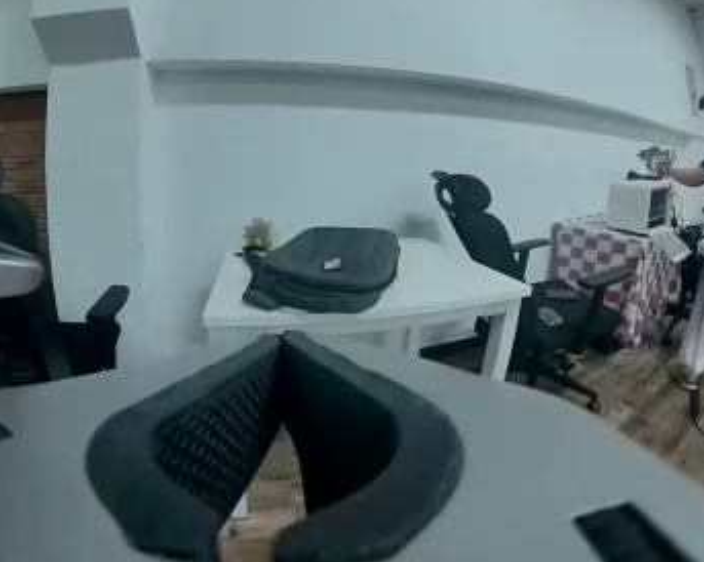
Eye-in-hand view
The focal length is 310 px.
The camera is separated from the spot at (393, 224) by 150.4 centimeters.
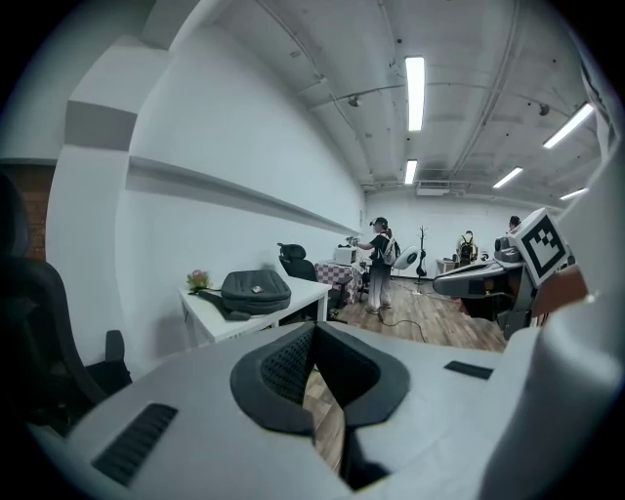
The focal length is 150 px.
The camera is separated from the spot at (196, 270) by 71.1 centimeters.
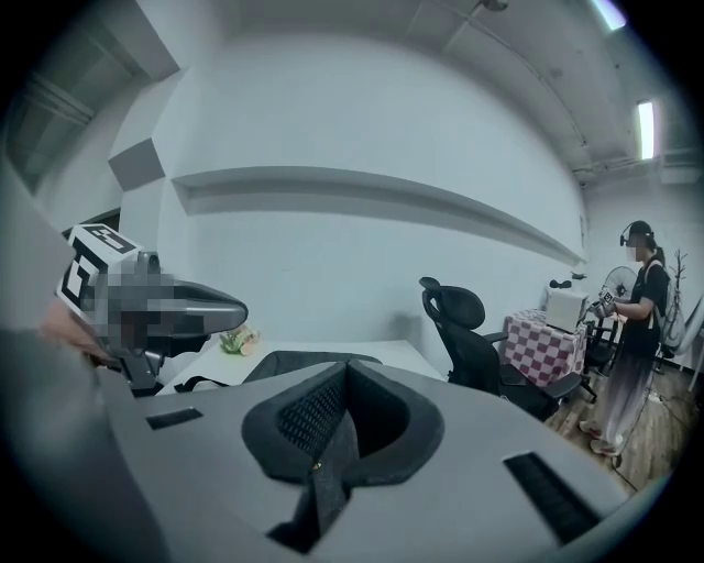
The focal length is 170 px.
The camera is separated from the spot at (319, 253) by 78.7 centimeters.
